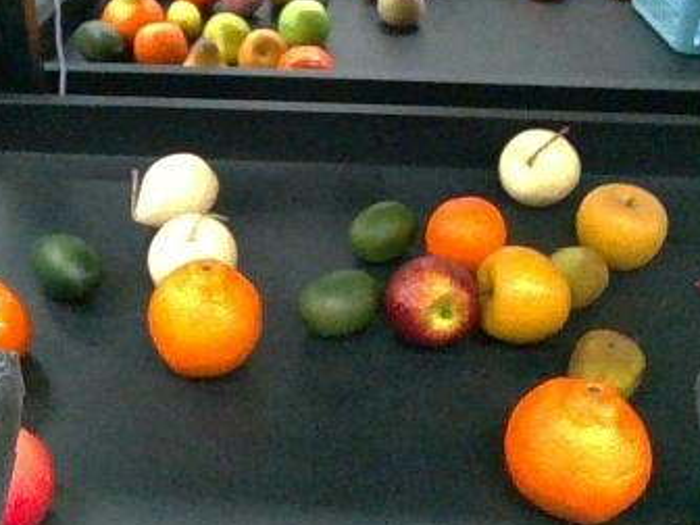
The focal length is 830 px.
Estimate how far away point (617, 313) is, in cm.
77.0
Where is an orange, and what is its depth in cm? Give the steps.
Pixel: (573, 442)
Edges: (505, 451), (651, 451)
Span in pixels = 651 - 505 = 146 px
Physical span ≈ 9.6 cm
Distance = focal length * physical span / span in pixels = 830 * 9.6 / 146 = 54.6 cm
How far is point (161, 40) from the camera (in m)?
1.27
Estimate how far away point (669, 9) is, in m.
1.32
